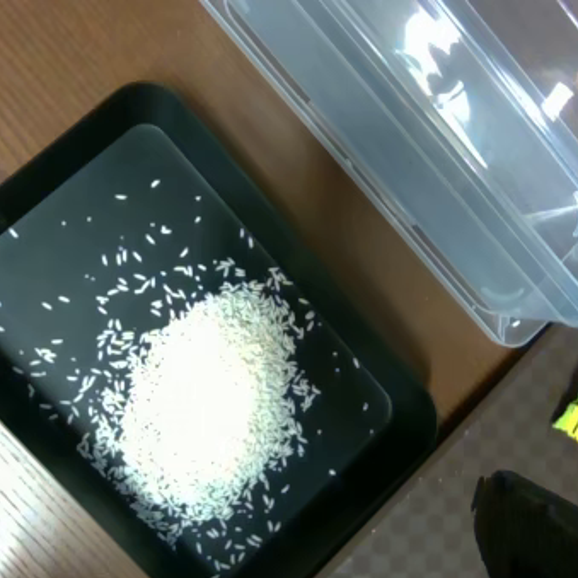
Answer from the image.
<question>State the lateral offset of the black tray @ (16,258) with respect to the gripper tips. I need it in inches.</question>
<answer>Should be 4.8 in left.</answer>
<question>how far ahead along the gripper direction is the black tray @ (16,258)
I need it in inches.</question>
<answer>Roughly 9.2 in ahead of the tips.</answer>
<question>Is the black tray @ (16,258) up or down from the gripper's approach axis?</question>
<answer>It's down.</answer>
